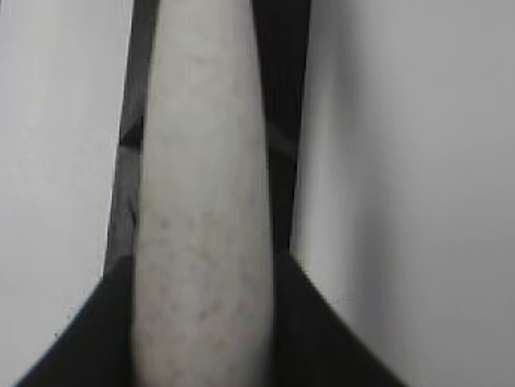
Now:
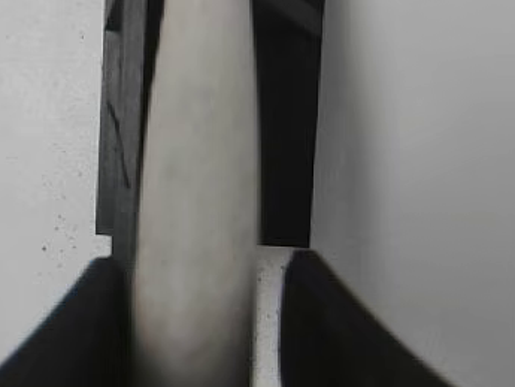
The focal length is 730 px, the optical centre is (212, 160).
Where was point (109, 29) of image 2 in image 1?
[124, 144]
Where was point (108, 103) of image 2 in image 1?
[116, 205]
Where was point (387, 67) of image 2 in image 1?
[347, 185]
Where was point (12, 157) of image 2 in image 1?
[32, 247]
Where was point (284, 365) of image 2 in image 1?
on the gripper
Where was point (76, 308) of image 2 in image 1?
on the gripper
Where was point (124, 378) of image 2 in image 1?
on the gripper
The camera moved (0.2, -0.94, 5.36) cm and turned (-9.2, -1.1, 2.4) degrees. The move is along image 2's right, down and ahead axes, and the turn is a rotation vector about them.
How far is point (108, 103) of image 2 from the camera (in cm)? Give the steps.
Match in image 1: (116, 205)
Lens distortion: small
With the camera's turn undone = (116, 205) rotated by (9.2, 1.1, -2.4) degrees = (130, 91)
Shift in x = 130 - 108 = 22 px
Pixels from centre = 130 - 212 = -82 px
Depth = (focal length · move right - pixels from centre · move ahead) / shift = (730 · 0.2 - (-82) · 5.36) / 22 = (146 - (-439.52)) / 22 = 585.52 / 22 = 26.6 cm
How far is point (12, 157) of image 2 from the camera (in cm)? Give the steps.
Match in image 1: (32, 247)
Lens distortion: small
With the camera's turn undone = (32, 247) rotated by (9.2, 1.1, -2.4) degrees = (49, 136)
Shift in x = 49 - 12 = 37 px
Pixels from centre = 49 - 212 = -163 px
Depth = (focal length · move right - pixels from centre · move ahead) / shift = (730 · 0.2 - (-163) · 5.36) / 37 = (146 - (-873.68)) / 37 = 1019.68 / 37 = 27.6 cm
